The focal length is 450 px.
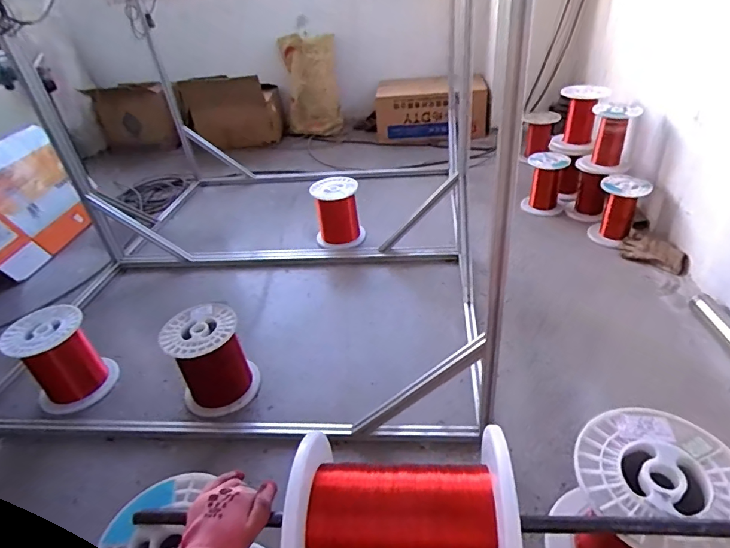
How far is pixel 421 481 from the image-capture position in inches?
19.74

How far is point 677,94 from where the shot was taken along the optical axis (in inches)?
58.74

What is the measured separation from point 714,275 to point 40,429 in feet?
6.385

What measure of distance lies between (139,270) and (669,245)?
6.597 ft

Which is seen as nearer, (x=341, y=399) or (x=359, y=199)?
(x=341, y=399)

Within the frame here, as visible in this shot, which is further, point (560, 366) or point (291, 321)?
point (291, 321)

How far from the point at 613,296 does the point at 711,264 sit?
0.282m

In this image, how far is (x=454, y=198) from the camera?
1.614 metres

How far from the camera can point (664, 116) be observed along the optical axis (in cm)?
154.2

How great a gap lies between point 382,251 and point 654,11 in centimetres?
134.0

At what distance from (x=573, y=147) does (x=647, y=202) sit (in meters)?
0.410

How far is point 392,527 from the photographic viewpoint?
48.5 cm

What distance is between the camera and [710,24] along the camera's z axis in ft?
4.341

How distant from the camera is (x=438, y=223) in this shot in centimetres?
167.3

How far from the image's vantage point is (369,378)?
52.93 inches

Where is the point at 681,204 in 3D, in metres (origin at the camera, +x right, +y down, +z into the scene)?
(1.052, -0.230, 1.454)

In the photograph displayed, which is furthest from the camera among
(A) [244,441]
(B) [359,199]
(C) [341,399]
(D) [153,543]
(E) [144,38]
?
(E) [144,38]

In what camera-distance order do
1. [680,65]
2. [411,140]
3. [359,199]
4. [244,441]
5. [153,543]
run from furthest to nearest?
[411,140] > [359,199] > [680,65] > [244,441] > [153,543]

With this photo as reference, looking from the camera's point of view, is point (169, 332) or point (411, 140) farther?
point (411, 140)

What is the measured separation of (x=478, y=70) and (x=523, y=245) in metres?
0.688

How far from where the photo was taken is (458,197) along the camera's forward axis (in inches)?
62.46

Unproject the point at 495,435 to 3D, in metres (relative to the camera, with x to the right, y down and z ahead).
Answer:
(0.147, 0.182, 0.499)

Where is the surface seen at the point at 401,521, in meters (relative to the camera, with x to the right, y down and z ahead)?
(0.040, 0.270, 0.485)
